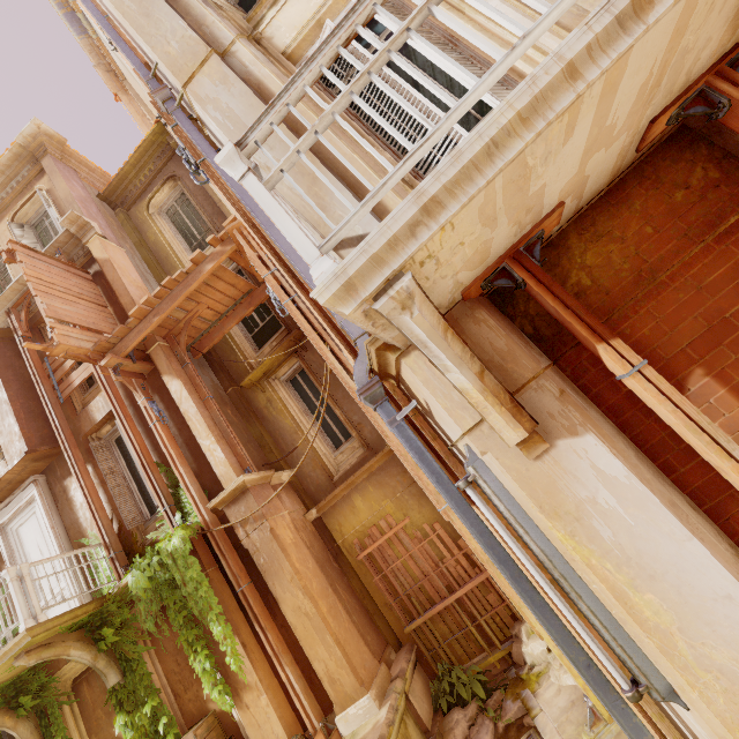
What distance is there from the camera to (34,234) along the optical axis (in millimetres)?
11188

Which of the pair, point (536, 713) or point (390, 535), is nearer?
point (536, 713)

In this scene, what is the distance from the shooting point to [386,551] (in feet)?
26.0

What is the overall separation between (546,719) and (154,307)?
986 cm

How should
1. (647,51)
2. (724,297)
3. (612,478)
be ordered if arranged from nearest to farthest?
(647,51) → (612,478) → (724,297)

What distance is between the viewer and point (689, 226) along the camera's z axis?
2561 mm

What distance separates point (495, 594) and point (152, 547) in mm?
6913

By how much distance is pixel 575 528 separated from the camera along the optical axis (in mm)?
2258

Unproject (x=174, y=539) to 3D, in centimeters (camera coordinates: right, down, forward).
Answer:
(-369, 323, 700)

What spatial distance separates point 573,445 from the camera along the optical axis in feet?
7.58

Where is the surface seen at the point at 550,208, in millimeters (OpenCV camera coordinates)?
(1133, -1010, 2316)

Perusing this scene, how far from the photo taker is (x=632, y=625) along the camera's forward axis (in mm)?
2131

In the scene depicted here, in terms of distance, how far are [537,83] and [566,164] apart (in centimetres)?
59

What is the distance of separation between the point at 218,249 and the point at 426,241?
7.19 metres

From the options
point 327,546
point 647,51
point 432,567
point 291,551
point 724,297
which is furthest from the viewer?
point 327,546

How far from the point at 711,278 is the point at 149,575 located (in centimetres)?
927

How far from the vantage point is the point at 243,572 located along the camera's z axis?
279 inches

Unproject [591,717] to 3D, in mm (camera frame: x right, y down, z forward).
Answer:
(2721, 4262, 4523)

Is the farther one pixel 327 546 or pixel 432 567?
pixel 327 546

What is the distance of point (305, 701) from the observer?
623cm

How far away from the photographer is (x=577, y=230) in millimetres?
2799

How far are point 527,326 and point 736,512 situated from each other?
5.62ft
